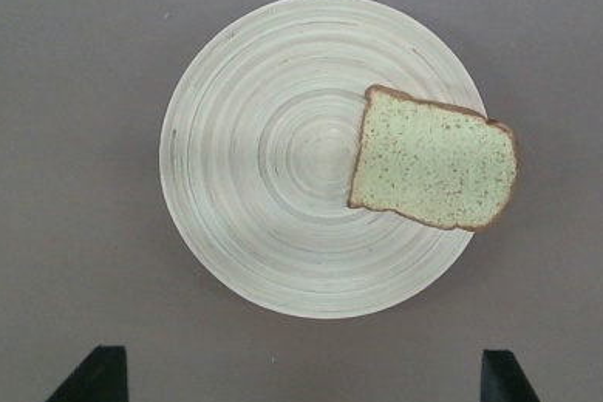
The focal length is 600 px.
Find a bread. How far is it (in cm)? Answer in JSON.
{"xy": [438, 166], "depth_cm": 52.7}
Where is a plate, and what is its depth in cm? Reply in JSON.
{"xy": [266, 109], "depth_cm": 55.3}
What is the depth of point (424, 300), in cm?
60.3
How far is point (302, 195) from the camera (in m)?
0.573
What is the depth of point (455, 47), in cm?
55.6
